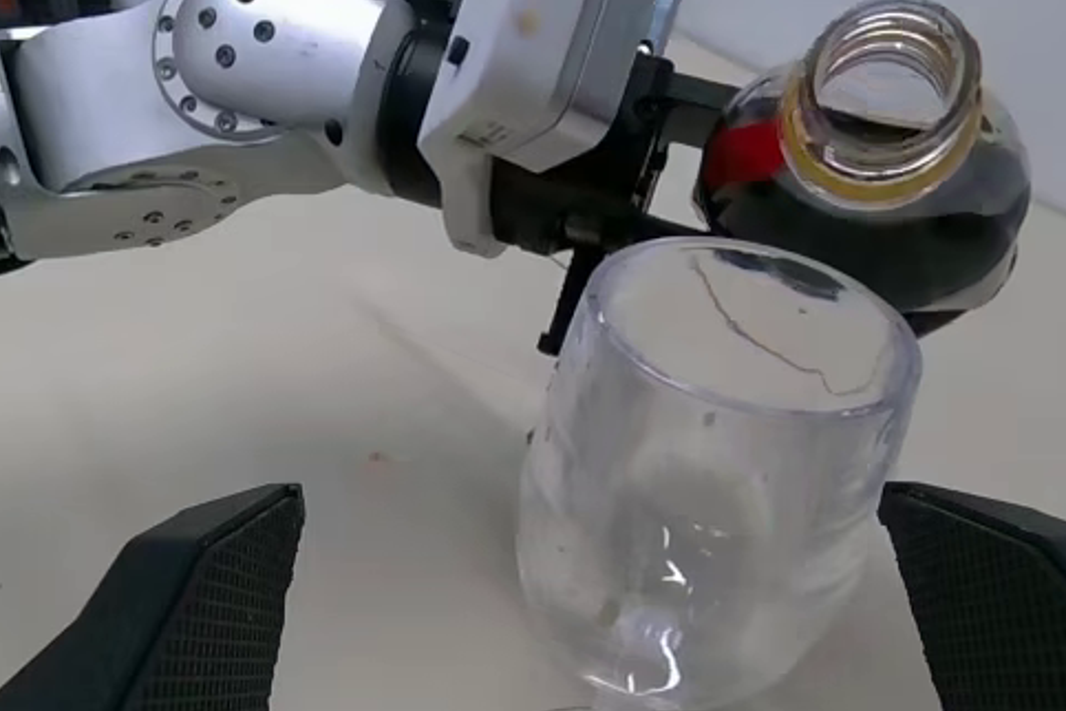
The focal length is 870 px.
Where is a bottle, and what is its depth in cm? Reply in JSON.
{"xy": [870, 157], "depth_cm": 17.7}
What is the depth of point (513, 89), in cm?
18.5
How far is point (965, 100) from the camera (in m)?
0.170
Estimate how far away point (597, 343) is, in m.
0.159
